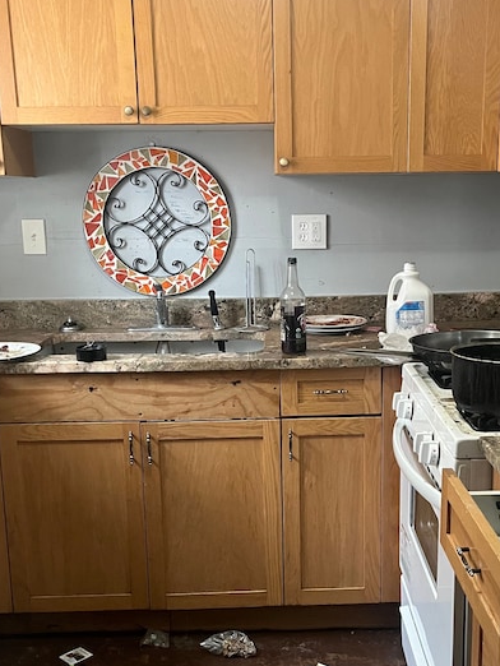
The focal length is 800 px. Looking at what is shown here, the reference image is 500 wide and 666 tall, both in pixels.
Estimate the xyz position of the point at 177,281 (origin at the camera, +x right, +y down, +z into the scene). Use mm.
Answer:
(-256, -183, 2892)

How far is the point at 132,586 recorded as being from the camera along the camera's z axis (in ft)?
8.11

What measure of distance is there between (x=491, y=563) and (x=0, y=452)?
1.72 meters

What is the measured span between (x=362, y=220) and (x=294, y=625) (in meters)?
1.40

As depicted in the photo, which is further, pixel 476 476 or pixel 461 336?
pixel 461 336

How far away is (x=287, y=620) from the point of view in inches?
98.1

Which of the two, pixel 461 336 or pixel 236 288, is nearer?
pixel 461 336

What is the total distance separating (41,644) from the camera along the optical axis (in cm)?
249

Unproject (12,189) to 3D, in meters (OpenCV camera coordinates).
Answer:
(-0.83, -0.50, 2.87)

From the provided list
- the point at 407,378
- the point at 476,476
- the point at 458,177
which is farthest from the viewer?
the point at 458,177

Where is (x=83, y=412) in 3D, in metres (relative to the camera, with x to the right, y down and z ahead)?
(-0.49, 0.24, 2.41)

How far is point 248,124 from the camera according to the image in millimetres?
2553

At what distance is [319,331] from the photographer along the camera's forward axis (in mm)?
2649

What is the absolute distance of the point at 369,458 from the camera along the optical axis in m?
2.39

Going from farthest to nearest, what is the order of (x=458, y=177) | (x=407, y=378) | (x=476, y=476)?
(x=458, y=177) → (x=407, y=378) → (x=476, y=476)

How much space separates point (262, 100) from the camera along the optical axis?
2511mm

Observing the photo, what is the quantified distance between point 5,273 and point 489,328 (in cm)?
171

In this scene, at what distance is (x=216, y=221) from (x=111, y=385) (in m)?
0.78

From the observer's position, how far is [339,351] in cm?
240

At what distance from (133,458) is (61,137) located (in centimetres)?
117

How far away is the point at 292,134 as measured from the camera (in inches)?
99.2

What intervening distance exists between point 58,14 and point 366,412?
1.51 metres
